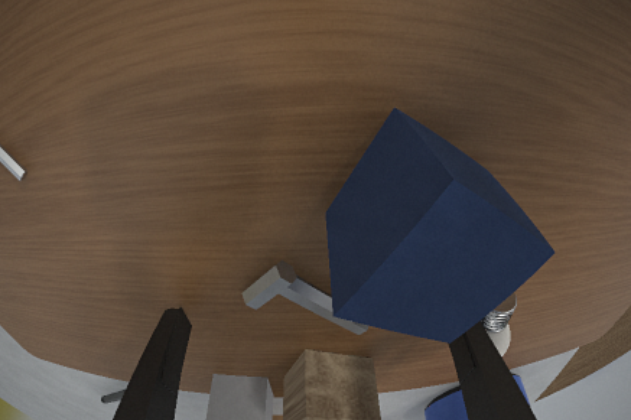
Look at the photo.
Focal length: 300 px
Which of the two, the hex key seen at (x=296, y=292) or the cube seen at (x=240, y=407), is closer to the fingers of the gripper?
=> hex key
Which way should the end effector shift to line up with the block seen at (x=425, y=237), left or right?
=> right
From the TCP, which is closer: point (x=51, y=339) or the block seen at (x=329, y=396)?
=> block seen at (x=329, y=396)
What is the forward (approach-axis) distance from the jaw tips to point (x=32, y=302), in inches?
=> 0.2
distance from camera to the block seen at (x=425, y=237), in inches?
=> 1.8
